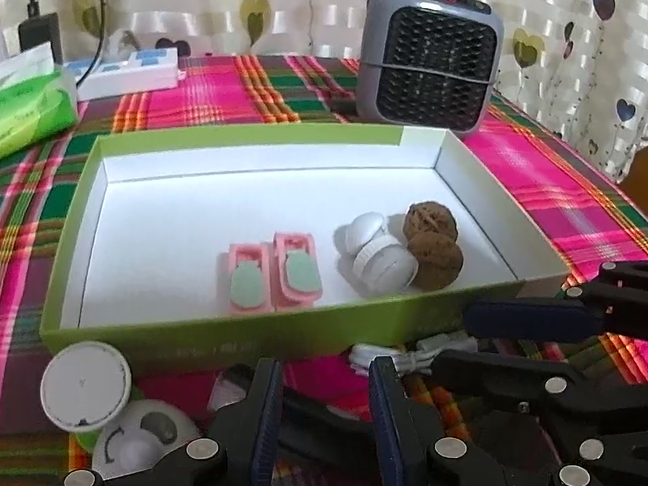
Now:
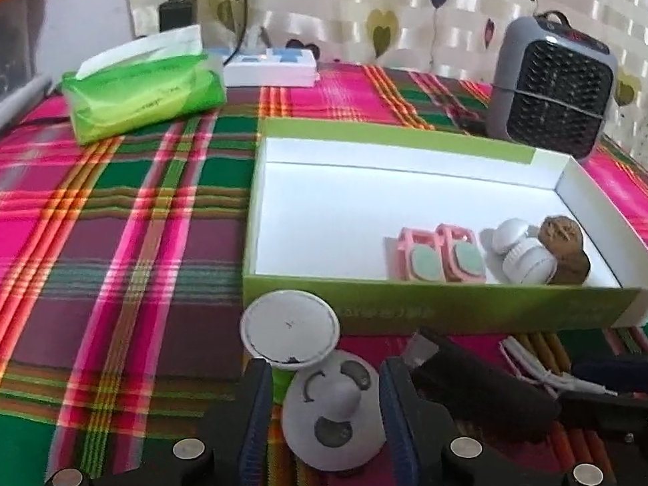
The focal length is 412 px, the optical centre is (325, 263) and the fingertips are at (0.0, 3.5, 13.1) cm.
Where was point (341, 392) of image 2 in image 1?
[132, 452]
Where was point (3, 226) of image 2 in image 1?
out of view
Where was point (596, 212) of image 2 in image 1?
[480, 189]
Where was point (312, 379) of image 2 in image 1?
[112, 438]
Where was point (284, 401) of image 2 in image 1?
[92, 461]
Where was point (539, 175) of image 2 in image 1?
[413, 155]
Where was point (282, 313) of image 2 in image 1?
[75, 370]
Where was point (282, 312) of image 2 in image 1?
[75, 369]
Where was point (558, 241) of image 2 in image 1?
[423, 233]
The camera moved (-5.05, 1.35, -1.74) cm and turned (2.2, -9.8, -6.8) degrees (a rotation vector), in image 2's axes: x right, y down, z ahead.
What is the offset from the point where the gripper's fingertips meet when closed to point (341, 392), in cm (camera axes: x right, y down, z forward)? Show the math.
Match in image 1: (132, 452)
Lens distortion: too large to triangulate
Depth ≈ 13.4 cm
Right of the camera = (x - centre x) × depth / focal length = (341 - 325) × 13.4 / 412 = 0.5 cm
Down from the camera = (y - centre y) × depth / focal length = (392 - 263) × 13.4 / 412 = 4.2 cm
Offset = (right, down, depth) - fingertips = (0.5, 4.2, 13.4) - (0.0, 3.5, 13.1) = (0.5, 0.7, 0.3) cm
Would closing now pinch that exact spot? yes
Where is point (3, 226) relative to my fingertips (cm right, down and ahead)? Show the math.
Match in image 1: out of view, so can't triangulate
Depth ≈ 20.6 cm
Right of the camera ≈ -20.8 cm
Down from the camera ≈ -2.4 cm
Offset = (right, down, depth) - fingertips = (-20.8, -2.4, 20.6) - (0.0, 3.5, 13.1) = (-20.8, -5.9, 7.5) cm
Would closing now pinch that exact spot? no
